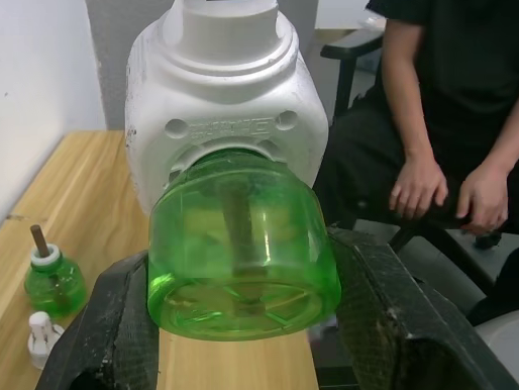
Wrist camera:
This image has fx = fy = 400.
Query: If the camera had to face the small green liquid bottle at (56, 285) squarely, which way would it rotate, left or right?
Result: Left.
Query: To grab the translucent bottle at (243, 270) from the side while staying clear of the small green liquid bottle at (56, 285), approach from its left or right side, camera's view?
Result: Right.
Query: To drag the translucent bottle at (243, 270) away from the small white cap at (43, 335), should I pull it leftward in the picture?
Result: No.
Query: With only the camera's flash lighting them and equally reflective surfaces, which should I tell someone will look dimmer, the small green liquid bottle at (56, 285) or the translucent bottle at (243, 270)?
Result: The small green liquid bottle.
